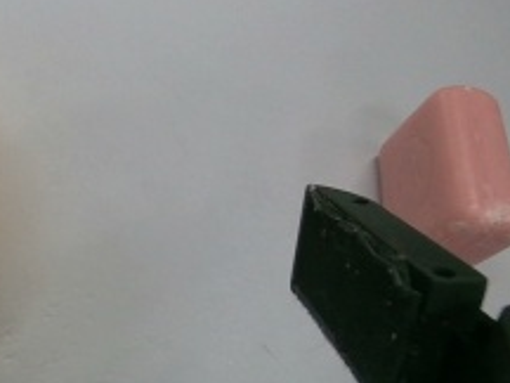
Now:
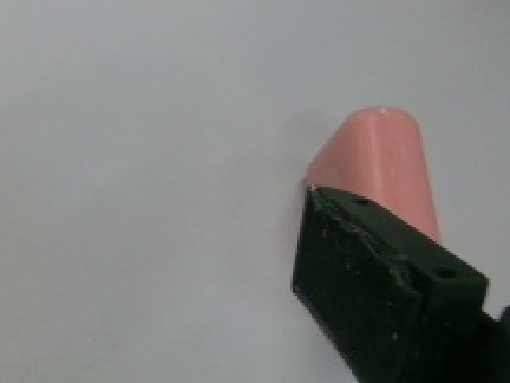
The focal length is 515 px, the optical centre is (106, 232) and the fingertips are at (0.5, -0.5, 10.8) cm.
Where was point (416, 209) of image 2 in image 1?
[500, 187]
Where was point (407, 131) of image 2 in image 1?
[488, 110]
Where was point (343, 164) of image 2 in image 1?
[423, 141]
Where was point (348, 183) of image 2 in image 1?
[427, 160]
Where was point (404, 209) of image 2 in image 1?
[485, 187]
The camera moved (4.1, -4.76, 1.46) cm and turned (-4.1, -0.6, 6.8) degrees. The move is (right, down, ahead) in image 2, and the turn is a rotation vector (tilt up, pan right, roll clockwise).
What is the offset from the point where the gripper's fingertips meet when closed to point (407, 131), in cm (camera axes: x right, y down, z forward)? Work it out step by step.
Match in image 1: (488, 110)
Lens distortion: small
Without the rotation = (488, 110) rotated by (4.1, 0.6, -6.8) degrees = (485, 23)
Parallax in y = 23 - 131 = -108 px
Pixels from centre = 23 - 232 = -209 px
Depth = (focal length * move down - pixels from centre * move ahead) / parallax = (515 * (-4.76) - (-209) * 1.46) / (-108) = (-2451.4 - (-305.14)) / (-108) = -2146.26 / (-108) = 19.9 cm
Right of the camera = (x - centre x) * depth / focal length = (407 - 106) * 19.9 / 515 = 11.6 cm
Down from the camera = (y - centre y) * depth / focal length = (131 - 232) * 19.9 / 515 = -3.9 cm
Offset = (right, down, depth) - fingertips = (11.6, -3.9, 19.9) - (0.5, -0.5, 10.8) = (11.1, -3.4, 9.1) cm
Would the fingertips close on that exact spot? no
